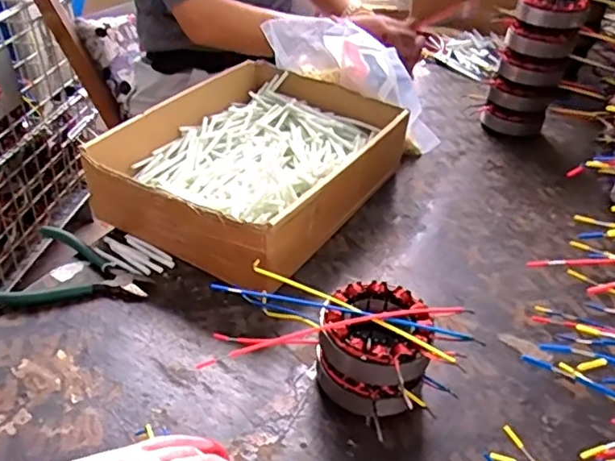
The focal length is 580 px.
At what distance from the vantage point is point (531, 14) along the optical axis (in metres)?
0.778

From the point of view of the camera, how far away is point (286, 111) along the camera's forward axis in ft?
2.473

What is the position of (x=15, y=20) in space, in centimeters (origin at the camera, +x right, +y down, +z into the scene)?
(-58.7, -42.2, 114.2)

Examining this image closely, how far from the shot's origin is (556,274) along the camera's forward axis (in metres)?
0.629

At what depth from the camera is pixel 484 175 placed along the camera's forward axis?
0.772 m

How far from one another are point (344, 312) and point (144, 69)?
76.6 centimetres

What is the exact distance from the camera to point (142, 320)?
1.734 feet

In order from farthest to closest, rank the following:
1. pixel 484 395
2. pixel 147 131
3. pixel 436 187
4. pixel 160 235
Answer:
pixel 436 187, pixel 147 131, pixel 160 235, pixel 484 395

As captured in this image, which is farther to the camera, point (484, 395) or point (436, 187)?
point (436, 187)

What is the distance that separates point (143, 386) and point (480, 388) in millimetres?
280

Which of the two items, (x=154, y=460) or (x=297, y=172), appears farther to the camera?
(x=297, y=172)

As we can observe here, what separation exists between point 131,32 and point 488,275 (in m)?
0.906

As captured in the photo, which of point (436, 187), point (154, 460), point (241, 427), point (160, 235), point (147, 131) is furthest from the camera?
point (436, 187)

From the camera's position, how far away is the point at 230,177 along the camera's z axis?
63.0 cm

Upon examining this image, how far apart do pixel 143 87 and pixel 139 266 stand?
57.7 centimetres

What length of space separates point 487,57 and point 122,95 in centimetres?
68.7

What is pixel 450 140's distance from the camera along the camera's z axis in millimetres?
827

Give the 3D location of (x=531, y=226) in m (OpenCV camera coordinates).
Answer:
(0.258, -0.005, 0.689)

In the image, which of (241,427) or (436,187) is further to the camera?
(436,187)

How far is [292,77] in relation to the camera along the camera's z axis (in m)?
0.775

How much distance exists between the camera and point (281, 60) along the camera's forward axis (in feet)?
2.580

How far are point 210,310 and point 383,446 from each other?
0.199 m

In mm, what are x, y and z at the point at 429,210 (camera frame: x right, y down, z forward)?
(144, -23, 700)
